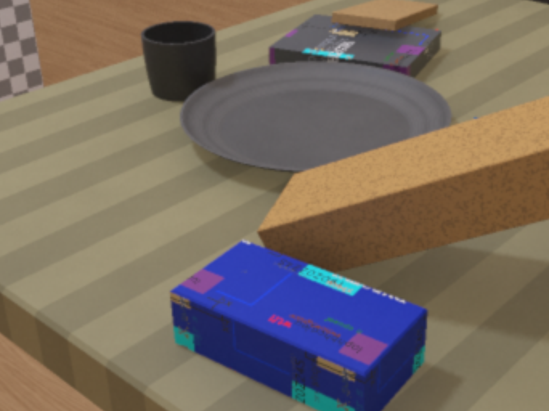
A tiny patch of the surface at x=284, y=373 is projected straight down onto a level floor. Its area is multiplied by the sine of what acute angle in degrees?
0°
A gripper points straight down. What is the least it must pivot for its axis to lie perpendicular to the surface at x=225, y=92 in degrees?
26°
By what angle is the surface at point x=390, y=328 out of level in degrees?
0°
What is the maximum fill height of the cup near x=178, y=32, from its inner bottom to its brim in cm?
3 cm
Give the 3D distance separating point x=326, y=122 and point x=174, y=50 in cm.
10 cm
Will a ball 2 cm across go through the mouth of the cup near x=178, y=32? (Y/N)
Y
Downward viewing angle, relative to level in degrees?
30°
